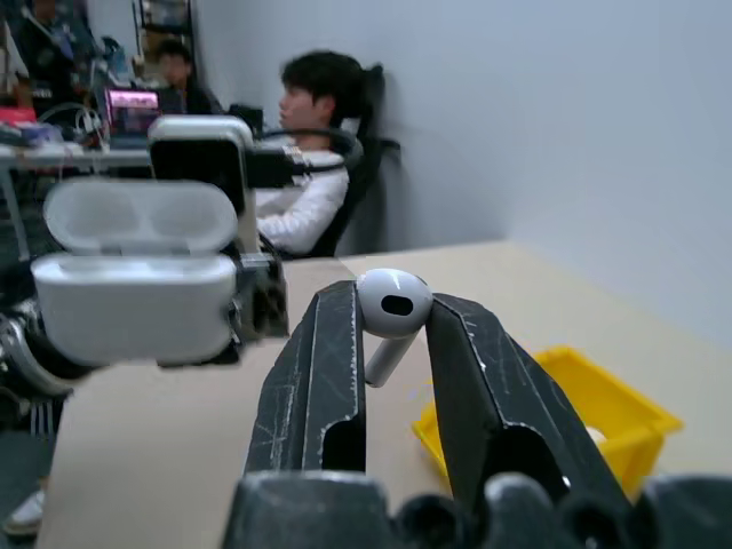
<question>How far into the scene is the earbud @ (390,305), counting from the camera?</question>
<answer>96 mm</answer>
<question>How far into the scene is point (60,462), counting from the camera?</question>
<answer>351 mm</answer>
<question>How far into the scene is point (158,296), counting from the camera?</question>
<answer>119 mm</answer>
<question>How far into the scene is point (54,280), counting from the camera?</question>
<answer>114 mm</answer>
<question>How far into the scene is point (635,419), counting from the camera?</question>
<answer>382 mm</answer>
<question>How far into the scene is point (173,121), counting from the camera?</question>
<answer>201 mm</answer>
